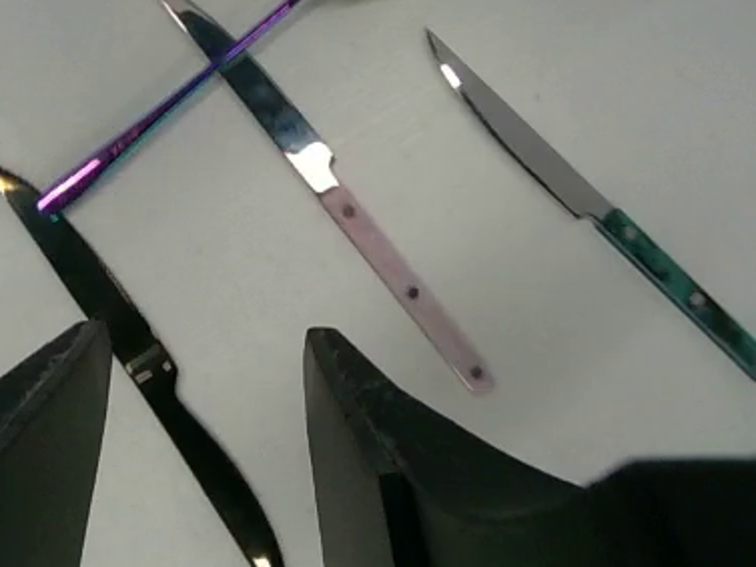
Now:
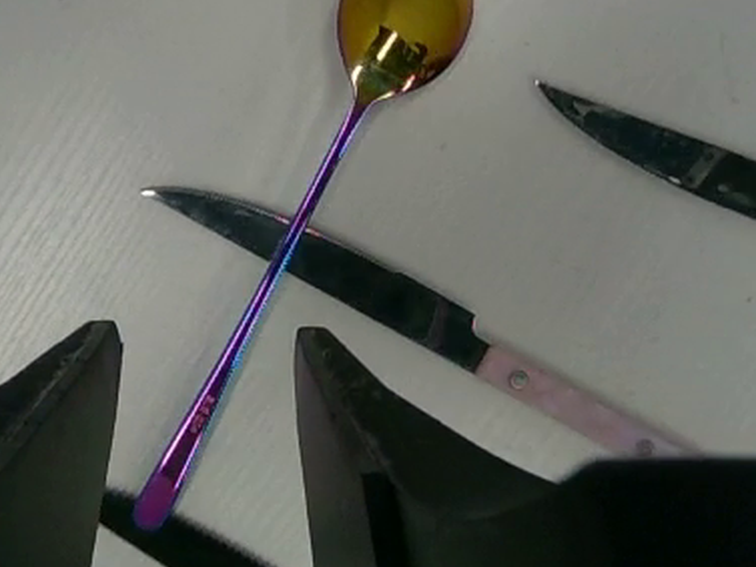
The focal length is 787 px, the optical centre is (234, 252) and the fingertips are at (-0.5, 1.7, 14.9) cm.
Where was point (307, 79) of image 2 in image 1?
out of view
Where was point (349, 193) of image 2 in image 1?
[282, 45]
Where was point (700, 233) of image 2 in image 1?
[490, 168]
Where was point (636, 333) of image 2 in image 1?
[430, 216]
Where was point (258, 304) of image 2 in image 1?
[192, 87]
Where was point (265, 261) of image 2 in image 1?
[209, 60]
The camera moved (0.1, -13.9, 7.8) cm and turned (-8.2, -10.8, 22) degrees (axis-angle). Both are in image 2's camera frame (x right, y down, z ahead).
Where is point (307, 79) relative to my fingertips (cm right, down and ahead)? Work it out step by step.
Match in image 1: out of view, so can't triangulate
Estimated depth ≈ 25.6 cm
Right of the camera = (x - centre x) · depth / focal length = (307 - 234) · 25.6 / 787 = 2.4 cm
Down from the camera = (y - centre y) · depth / focal length = (79 - 252) · 25.6 / 787 = -5.6 cm
From the fingertips = (right, down, depth) - fingertips = (2.4, -5.6, 25.6) - (-0.5, 1.7, 14.9) = (2.9, -7.3, 10.7) cm
Between the fingers? no
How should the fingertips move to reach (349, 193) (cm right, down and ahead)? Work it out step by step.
Match in image 1: (282, 45)
Lens distortion: small
With the camera's turn undone = (282, 45) rotated by (8.2, 10.8, -22) degrees = (326, -117)
Shift in y = -117 - 193 = -310 px
Pixels from centre = -117 - 252 = -369 px
Depth = (focal length · move down - pixels from centre · move ahead) / shift = (787 · (-13.9) - (-369) · 7.8) / (-310) = (-10939.3 - (-2878.2)) / (-310) = -8061.1 / (-310) = 26.0 cm
Right of the camera = (x - centre x) · depth / focal length = (349 - 234) · 26.0 / 787 = 3.8 cm
Down from the camera = (y - centre y) · depth / focal length = (193 - 252) · 26.0 / 787 = -1.9 cm
From the fingertips = (right, down, depth) - fingertips = (3.8, -1.9, 26.0) - (-0.5, 1.7, 14.9) = (4.3, -3.6, 11.1) cm
Between the fingers? no
